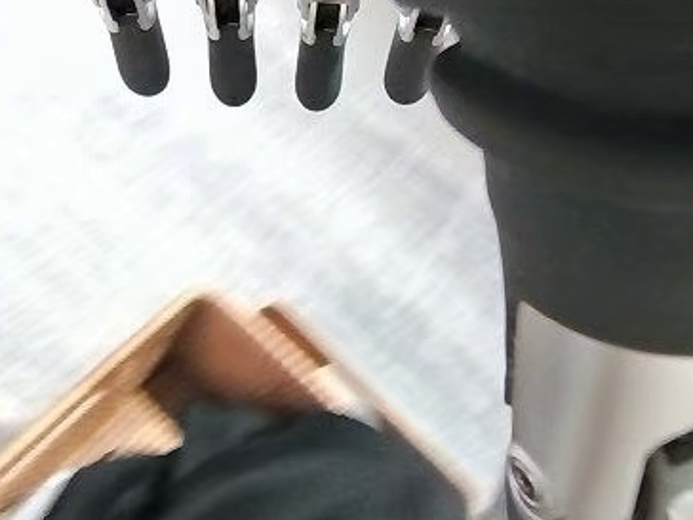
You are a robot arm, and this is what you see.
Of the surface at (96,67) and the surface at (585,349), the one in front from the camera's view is the surface at (585,349).
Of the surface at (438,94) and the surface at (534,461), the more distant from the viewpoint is the surface at (534,461).
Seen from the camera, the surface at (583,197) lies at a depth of 6.8 centimeters.
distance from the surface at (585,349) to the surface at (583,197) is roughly 2.4 centimeters
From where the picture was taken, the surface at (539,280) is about 8.0 centimeters away.
